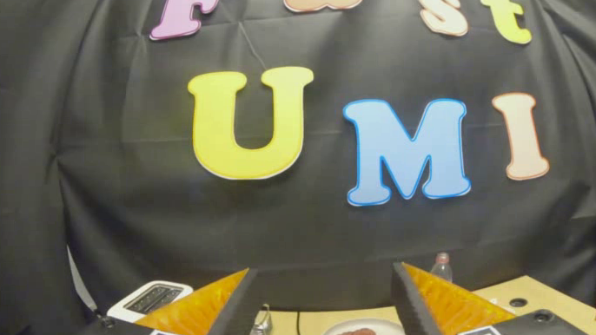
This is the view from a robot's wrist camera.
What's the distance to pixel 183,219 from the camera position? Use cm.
About 72.7 cm
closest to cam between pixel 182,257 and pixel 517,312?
Pixel 517,312
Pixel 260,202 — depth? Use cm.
About 73.0 cm
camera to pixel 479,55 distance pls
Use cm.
About 68.6 cm
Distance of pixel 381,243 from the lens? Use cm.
About 72.2 cm
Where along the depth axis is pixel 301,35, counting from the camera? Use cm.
About 71.3 cm
